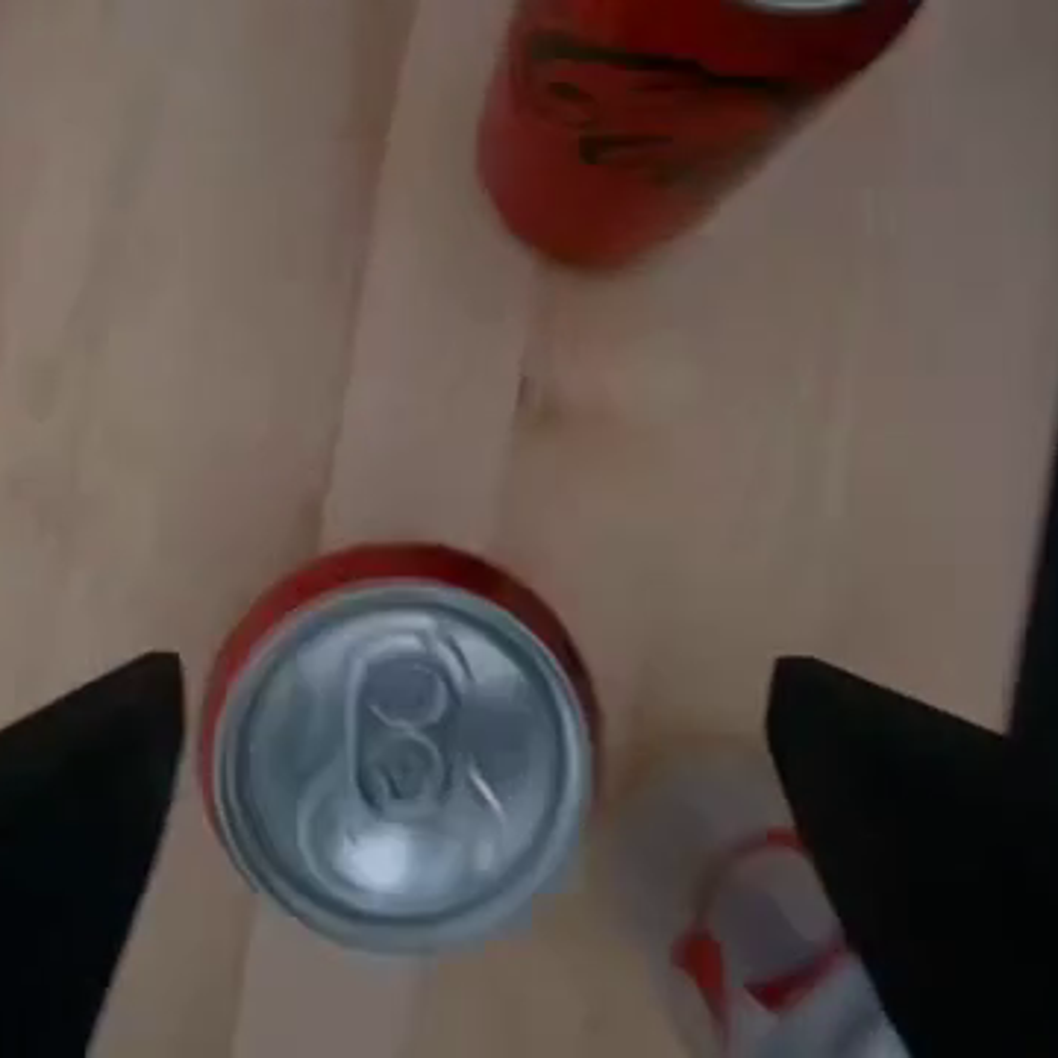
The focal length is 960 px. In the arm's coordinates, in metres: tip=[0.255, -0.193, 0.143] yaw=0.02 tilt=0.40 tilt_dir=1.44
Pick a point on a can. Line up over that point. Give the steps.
Can: pixel (401, 721)
Where the gripper would land: (455, 679)
Error right in the picture ≈ -0.008 m
Error up in the picture ≈ -0.006 m
Picture right, in the arm's axes = (cos(yaw), sin(yaw)) = (cos(0.02), sin(0.02)) = (1.000, 0.020)
Picture up, in the arm's axes = (-sin(yaw), cos(yaw)) = (-0.020, 1.000)
Move = error right · picture right + error up · picture up = -0.008 · (1.000, 0.020) + (-0.006) · (-0.020, 1.000) = (-0.008, -0.006) m
New position = tip + move = (0.255, -0.193) + (-0.008, -0.006) = (0.247, -0.199) m
Distance to move = √((-0.008)² + (-0.006)²) = 0.010 m
Already lined up (within 0.02 m)? 0.010 < 0.02, so yes
